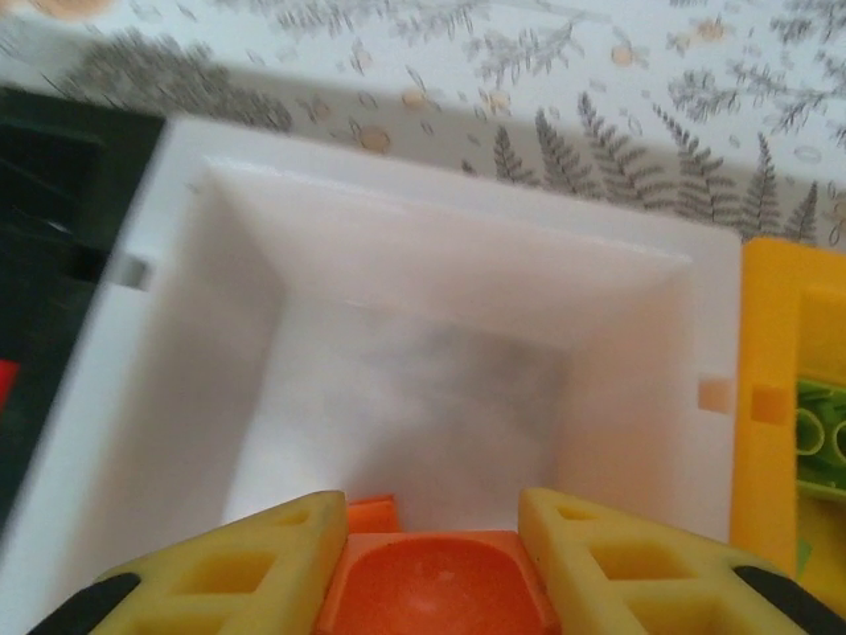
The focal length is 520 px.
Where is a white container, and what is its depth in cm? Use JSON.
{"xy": [357, 323], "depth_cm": 17.4}
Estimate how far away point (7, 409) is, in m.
0.089
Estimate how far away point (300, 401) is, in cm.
16.7
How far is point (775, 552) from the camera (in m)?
0.088
